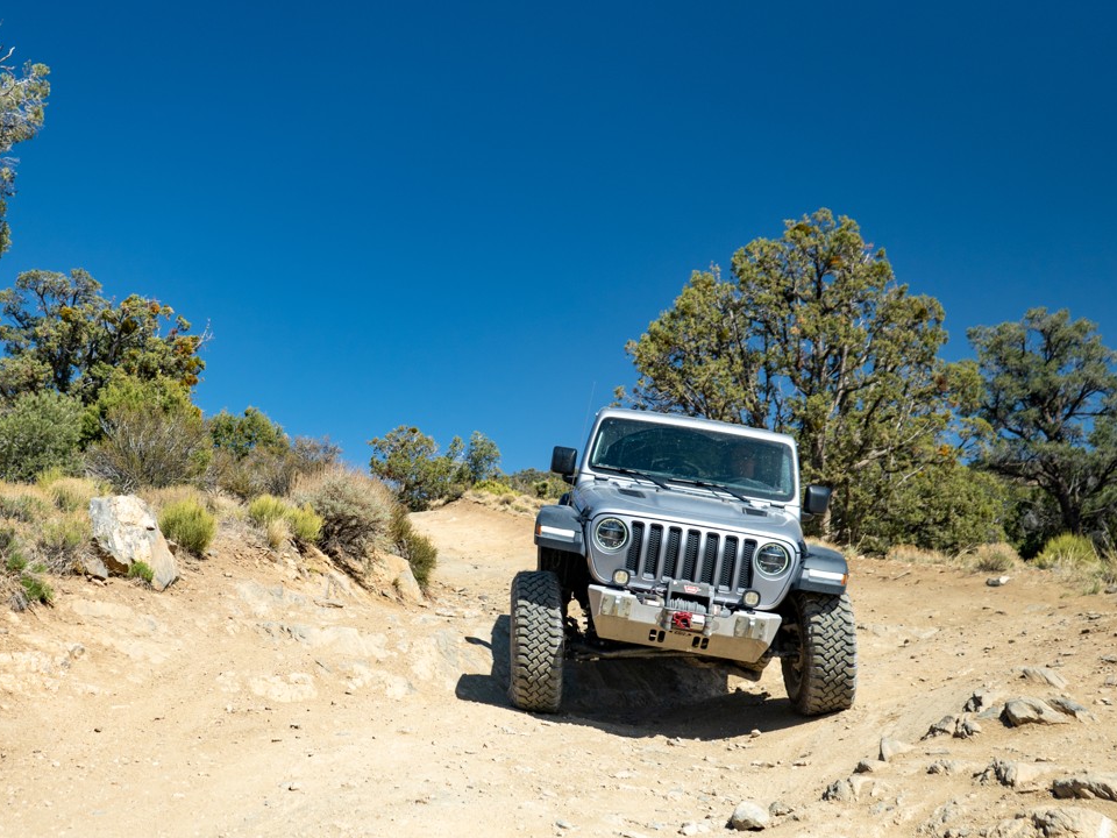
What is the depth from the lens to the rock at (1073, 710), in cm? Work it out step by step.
Edges: (1050, 697), (1094, 719)
Actual size parallel to the image plane ≈ 31.8 cm
Apparent size = √((1094 - 1050)² + (719 - 697)²) = 49 px
Focal length ≈ 850 px
Depth = focal length × actual size / apparent size = 850 × 31.8 / 49 = 551.6 cm
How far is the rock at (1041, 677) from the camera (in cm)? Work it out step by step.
Edges: (1020, 668), (1067, 682)
Actual size parallel to the image plane ≈ 36.2 cm
Apparent size = √((1067 - 1020)² + (682 - 668)²) = 49 px
Depth = focal length × actual size / apparent size = 850 × 36.2 / 49 = 628.0 cm
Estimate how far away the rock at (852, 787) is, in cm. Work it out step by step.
Edges: (822, 796), (876, 782)
Actual size parallel to the image plane ≈ 31.3 cm
Apparent size = √((876 - 822)² + (796 - 782)²) = 56 px
Depth = focal length × actual size / apparent size = 850 × 31.3 / 56 = 475.1 cm
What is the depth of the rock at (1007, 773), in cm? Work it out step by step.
Edges: (976, 775), (1048, 769)
Actual size parallel to the image plane ≈ 36.5 cm
Apparent size = √((1048 - 976)² + (775 - 769)²) = 72 px
Depth = focal length × actual size / apparent size = 850 × 36.5 / 72 = 430.9 cm
